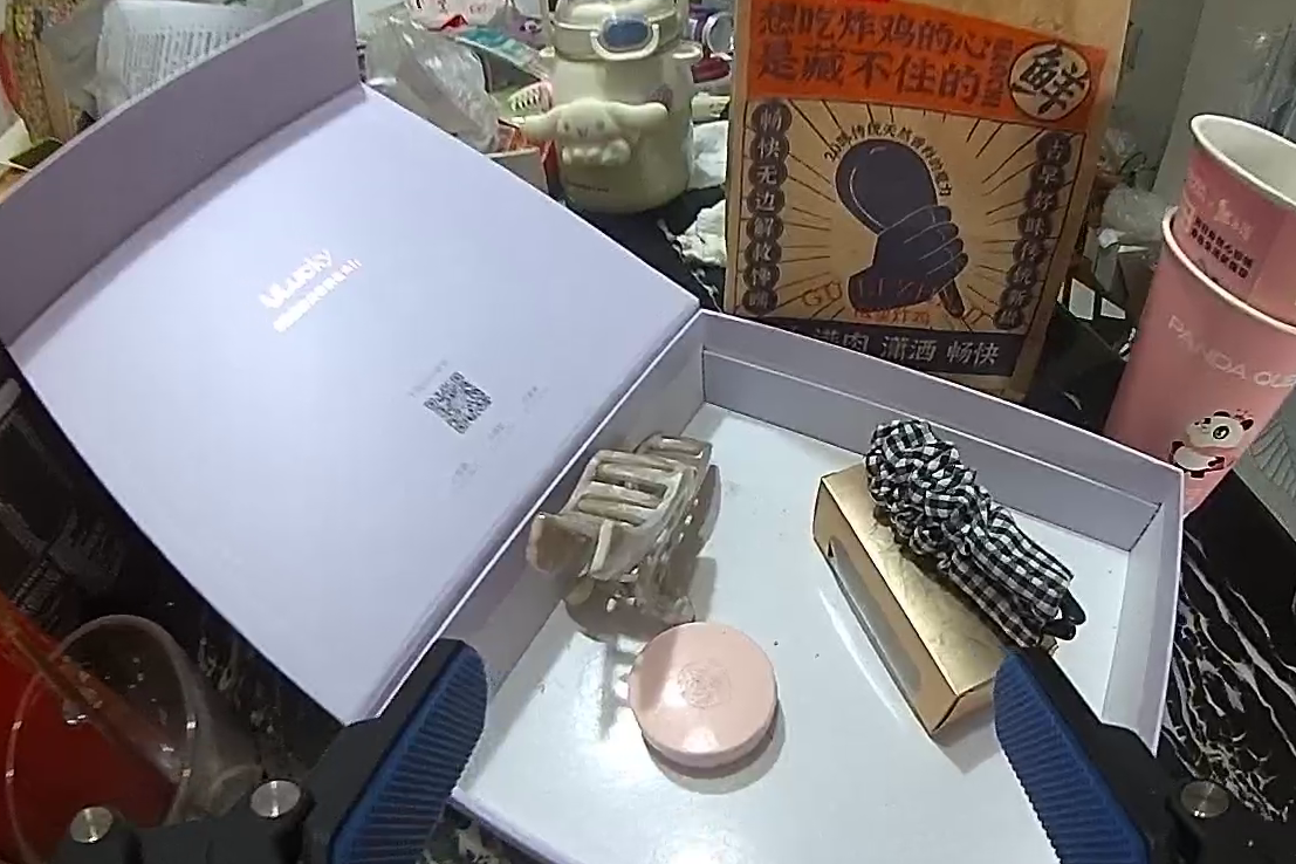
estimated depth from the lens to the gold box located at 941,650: 22.2 cm
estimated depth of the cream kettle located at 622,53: 37.8 cm
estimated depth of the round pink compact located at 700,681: 23.3 cm
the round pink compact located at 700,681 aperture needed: 4.9 cm
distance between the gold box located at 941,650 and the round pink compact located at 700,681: 8.1 cm
